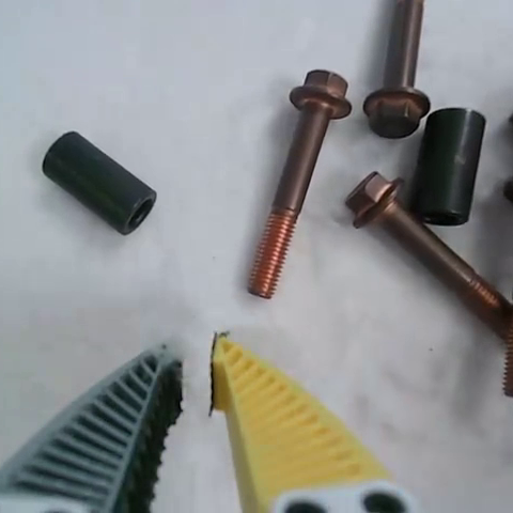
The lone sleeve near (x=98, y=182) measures 1.8 cm across.
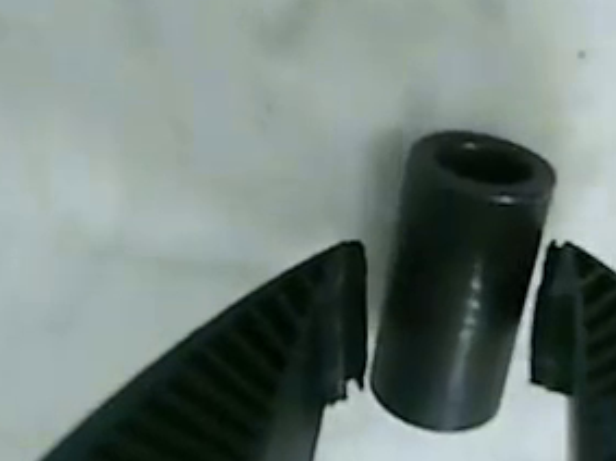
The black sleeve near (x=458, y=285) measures 1.8 cm across.
